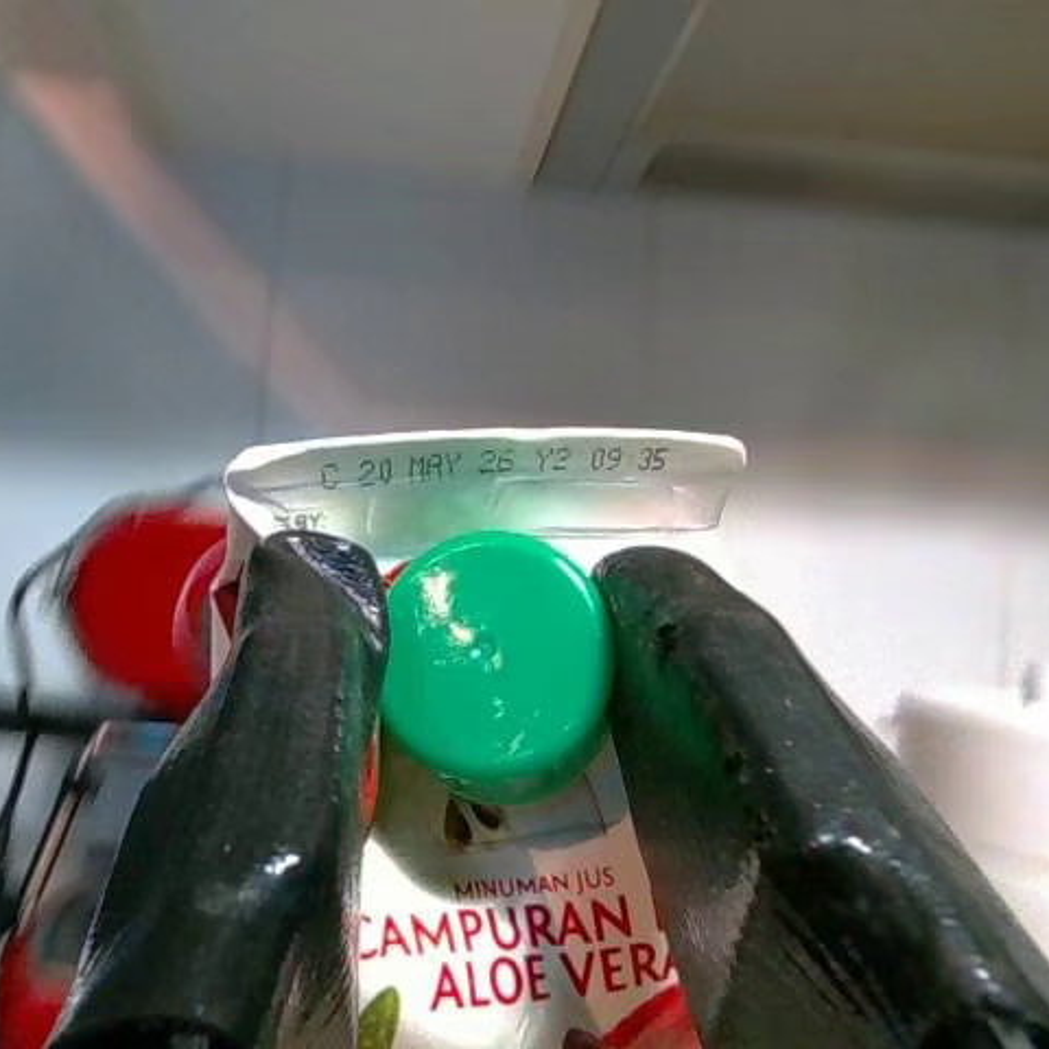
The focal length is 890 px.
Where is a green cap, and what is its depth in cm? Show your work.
Pixel: (494, 665)
Edges: (488, 802), (506, 532)
Size in pixels = √((506 - 488)² + (802 - 532)²) = 271 px
Real size ≈ 2.8 cm
Depth = focal length · real size / size in pixels = 890 · 2.8 / 271 = 9.2 cm
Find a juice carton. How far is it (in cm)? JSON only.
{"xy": [503, 945], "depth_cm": 9.6}
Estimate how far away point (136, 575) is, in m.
0.421
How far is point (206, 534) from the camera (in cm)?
42.5
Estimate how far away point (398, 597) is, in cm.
9.4
